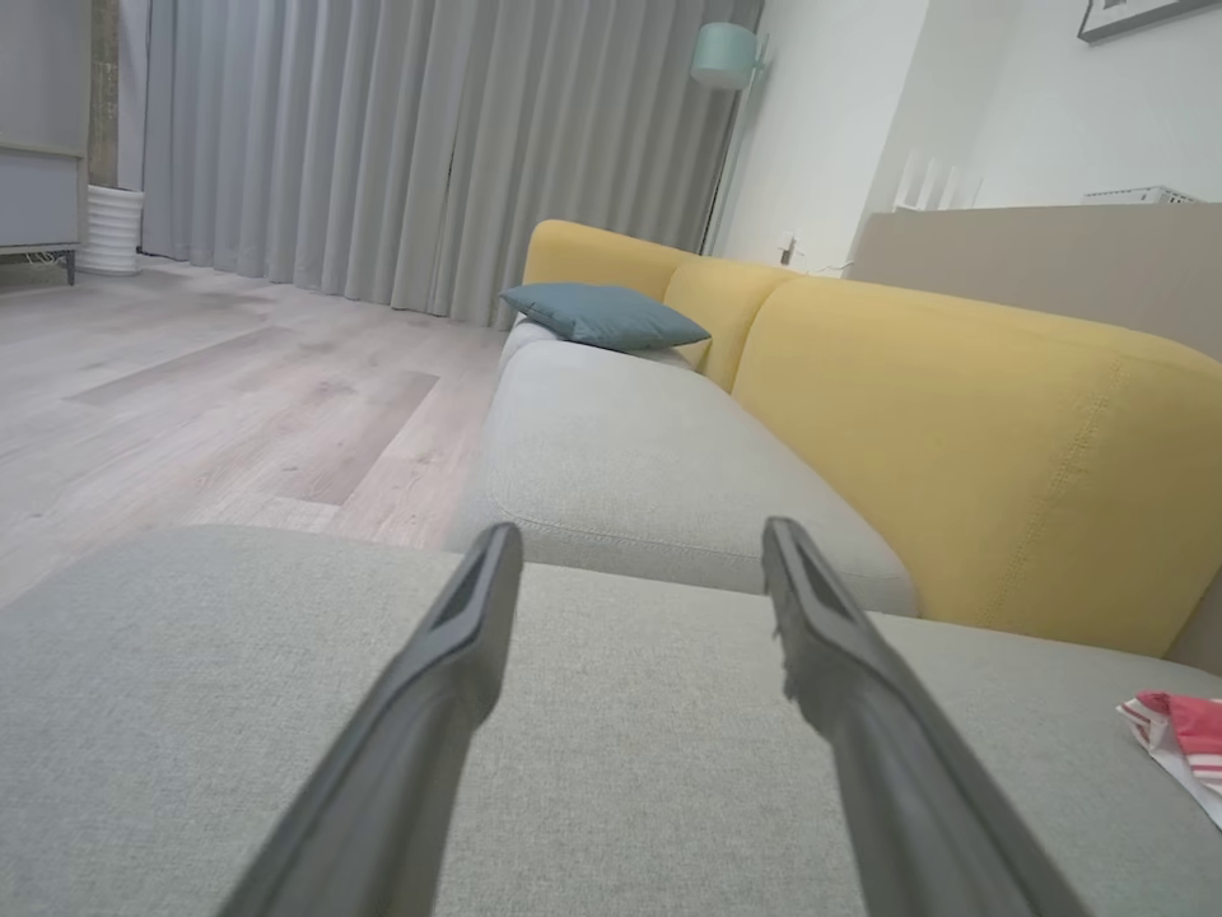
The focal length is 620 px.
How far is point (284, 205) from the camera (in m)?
3.312
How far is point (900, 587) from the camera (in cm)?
76.8
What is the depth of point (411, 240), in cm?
345.6
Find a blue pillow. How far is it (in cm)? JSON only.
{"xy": [603, 316], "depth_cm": 173.4}
